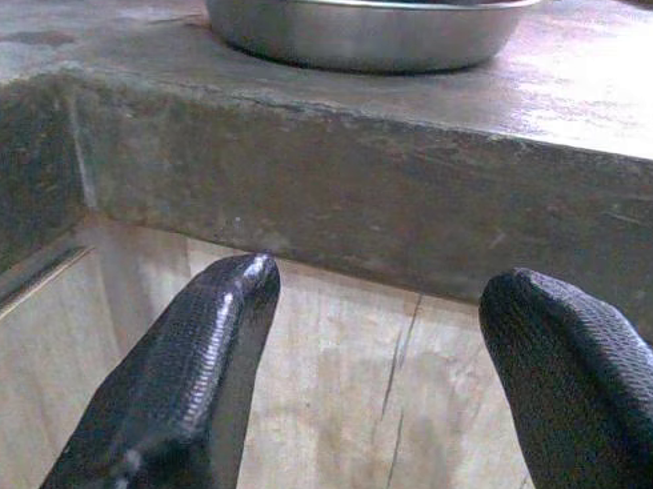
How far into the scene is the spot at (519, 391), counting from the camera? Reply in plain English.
From the viewpoint of this photo, the spot at (519, 391) is 8.7 cm away.

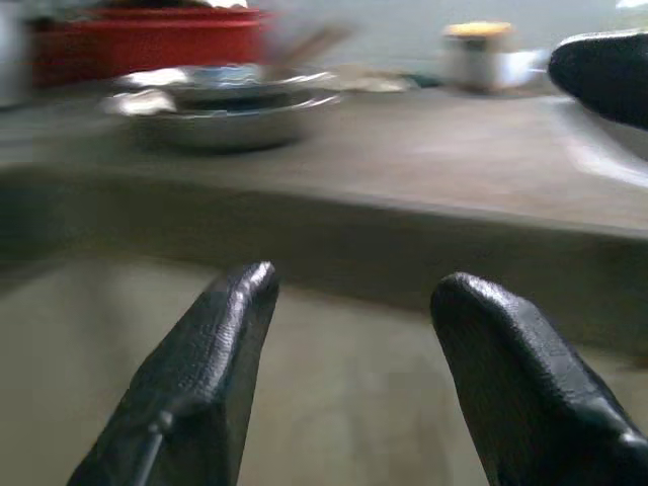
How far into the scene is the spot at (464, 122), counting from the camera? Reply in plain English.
From the viewpoint of this photo, the spot at (464, 122) is 40.6 cm away.

